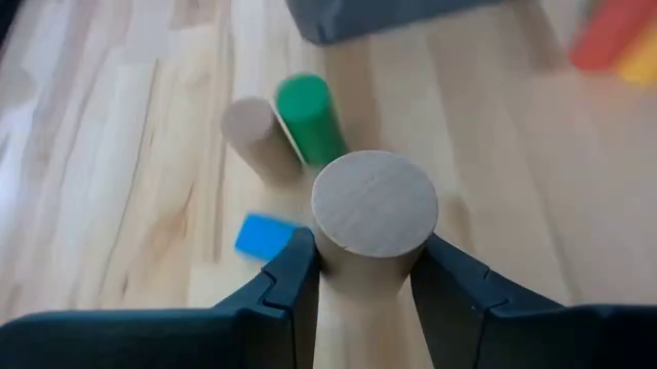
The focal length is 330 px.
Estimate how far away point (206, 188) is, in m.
0.231
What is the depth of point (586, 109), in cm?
20.8
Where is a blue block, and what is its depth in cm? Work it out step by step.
Position in the image: (265, 232)
Edge pixels: (260, 258), (273, 218)
Size in the image = sqrt((273 - 260)**2 + (258 - 218)**2) = 42 px
Actual size ~ 2.5 cm
Depth = focal length * actual size / size in the image = 330 * 2.5 / 42 = 19.6 cm
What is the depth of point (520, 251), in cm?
18.4
